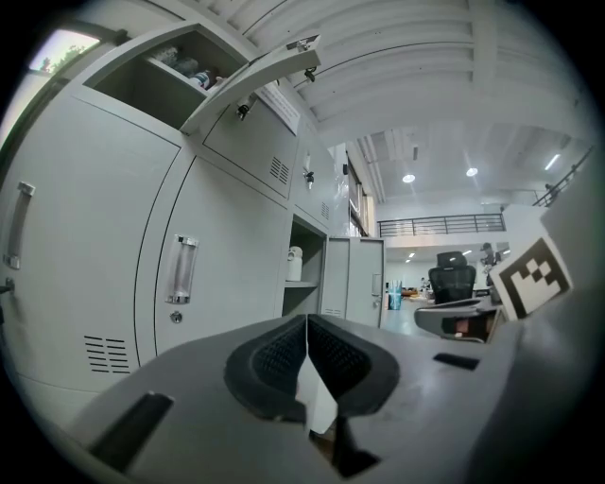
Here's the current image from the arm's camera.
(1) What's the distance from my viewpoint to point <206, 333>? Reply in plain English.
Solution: 20.2 centimeters, roughly.
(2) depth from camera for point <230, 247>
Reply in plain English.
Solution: 26.0 centimeters.
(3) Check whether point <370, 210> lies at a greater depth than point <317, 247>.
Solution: yep
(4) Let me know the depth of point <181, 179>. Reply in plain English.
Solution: It's about 18.3 centimeters away.
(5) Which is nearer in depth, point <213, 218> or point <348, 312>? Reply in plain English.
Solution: Point <213, 218>.
